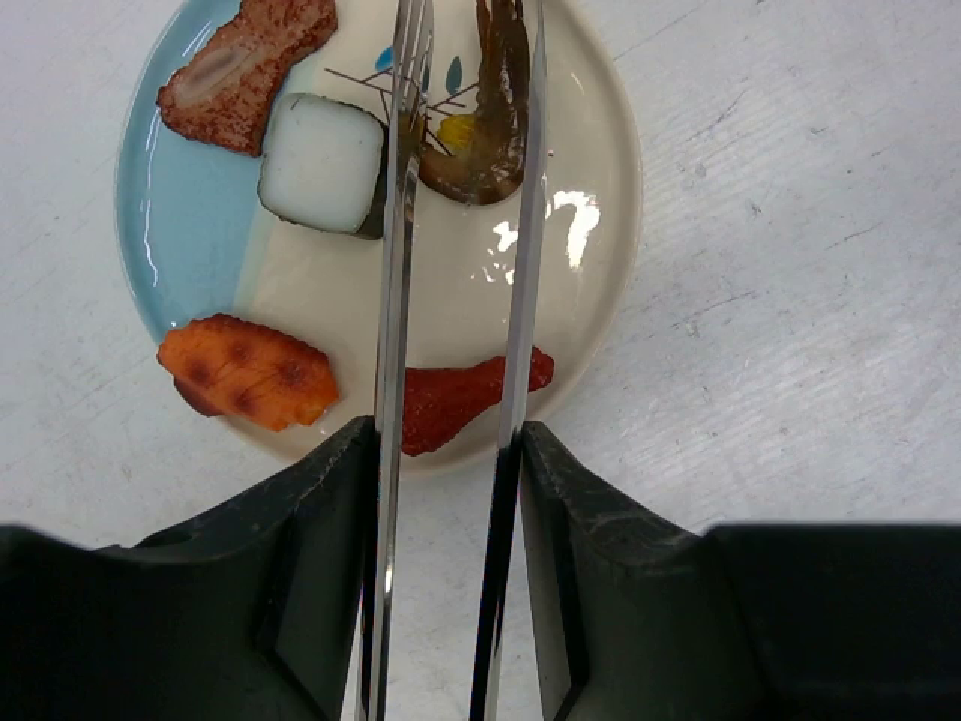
<question>Sideways adjustment for the cream-and-light-blue plate at [586, 286], in centimeters? Use signs: + is left.</question>
<answer>-4.7</answer>
<question>Do you need to move left to be aligned with the brown slice at [241, 66]? (Y/N)</question>
<answer>Y</answer>
<question>How much further along its pointing direction must the tool tip go to reach the level of the cream-and-light-blue plate at [586, 286], in centimeters?</question>
<answer>7.6</answer>
<question>Would the brown slice at [241, 66] remain out ahead of the end effector after it moves 30 centimeters forward? (Y/N)</question>
<answer>N</answer>
